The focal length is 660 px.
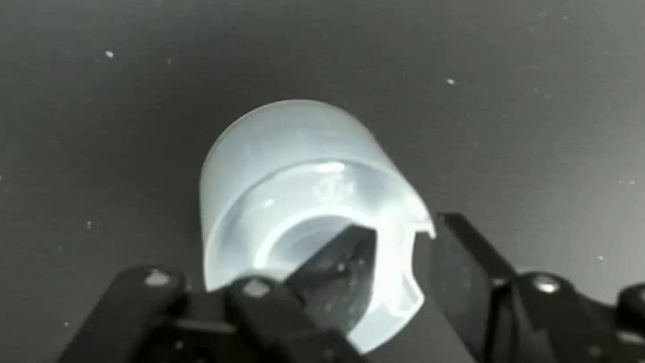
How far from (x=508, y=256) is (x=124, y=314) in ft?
0.529

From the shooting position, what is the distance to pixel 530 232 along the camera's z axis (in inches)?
9.24

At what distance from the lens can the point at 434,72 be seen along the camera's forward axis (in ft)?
0.670

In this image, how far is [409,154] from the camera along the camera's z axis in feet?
0.700

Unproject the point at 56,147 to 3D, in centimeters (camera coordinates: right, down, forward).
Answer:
(-7.9, -1.0, 19.0)

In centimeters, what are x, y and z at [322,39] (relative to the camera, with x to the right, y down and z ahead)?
(0.0, -4.1, 19.3)

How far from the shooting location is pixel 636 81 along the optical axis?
219 millimetres

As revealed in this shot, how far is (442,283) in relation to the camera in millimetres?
129

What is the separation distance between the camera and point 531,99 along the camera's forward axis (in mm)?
214

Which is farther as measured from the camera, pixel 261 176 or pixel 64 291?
pixel 64 291

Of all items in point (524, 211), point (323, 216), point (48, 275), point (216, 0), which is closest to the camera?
point (323, 216)

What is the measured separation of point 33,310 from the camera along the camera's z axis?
0.686 ft

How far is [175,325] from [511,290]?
0.061m

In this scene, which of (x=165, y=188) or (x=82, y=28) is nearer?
(x=82, y=28)

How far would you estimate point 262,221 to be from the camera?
15.8 centimetres

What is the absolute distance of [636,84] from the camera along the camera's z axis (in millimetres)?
220

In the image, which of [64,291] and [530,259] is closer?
[64,291]

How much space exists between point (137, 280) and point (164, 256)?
0.091 metres

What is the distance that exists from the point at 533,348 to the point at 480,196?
12.3 cm

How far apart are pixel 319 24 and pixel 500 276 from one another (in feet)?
0.318

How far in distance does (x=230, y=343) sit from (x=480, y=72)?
13.2 centimetres

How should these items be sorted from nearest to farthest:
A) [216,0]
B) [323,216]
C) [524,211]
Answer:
[323,216]
[216,0]
[524,211]

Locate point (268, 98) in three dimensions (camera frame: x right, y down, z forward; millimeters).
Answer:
(-16, -25, 197)
